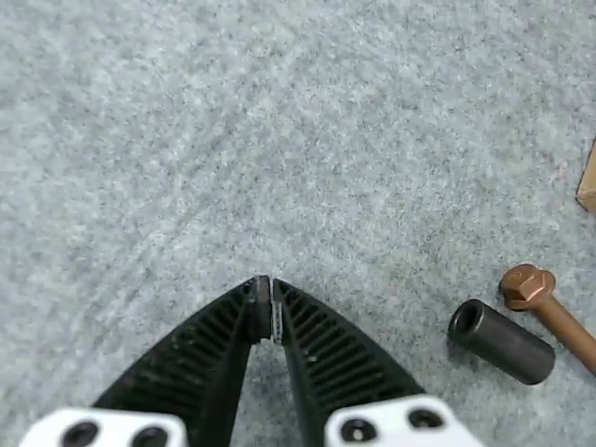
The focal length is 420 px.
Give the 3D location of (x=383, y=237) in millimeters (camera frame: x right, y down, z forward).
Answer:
(38, 8, 162)

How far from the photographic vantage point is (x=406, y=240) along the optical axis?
16.3 centimetres

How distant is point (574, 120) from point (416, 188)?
3.28 inches

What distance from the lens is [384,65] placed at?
0.589ft

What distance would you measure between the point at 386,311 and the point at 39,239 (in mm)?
124

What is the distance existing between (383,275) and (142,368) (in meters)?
0.096

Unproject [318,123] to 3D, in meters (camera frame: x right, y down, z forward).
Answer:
(0.013, -0.038, 0.169)

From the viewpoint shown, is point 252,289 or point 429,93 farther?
point 429,93

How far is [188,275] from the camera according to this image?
148 mm

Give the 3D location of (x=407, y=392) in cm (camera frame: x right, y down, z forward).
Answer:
(2.4, 3.4, 8.3)

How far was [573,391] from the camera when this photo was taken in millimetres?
160

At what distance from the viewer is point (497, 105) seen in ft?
0.601

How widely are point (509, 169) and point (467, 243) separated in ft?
0.127

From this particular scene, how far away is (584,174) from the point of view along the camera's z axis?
18.1 centimetres

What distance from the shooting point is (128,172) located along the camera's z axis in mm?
153

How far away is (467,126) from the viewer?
17.9 centimetres

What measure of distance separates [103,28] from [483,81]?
159 millimetres

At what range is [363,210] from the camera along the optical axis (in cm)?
16.3

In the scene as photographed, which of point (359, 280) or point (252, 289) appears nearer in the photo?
point (252, 289)

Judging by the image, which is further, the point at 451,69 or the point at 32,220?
the point at 451,69

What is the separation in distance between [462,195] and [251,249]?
8.8 centimetres
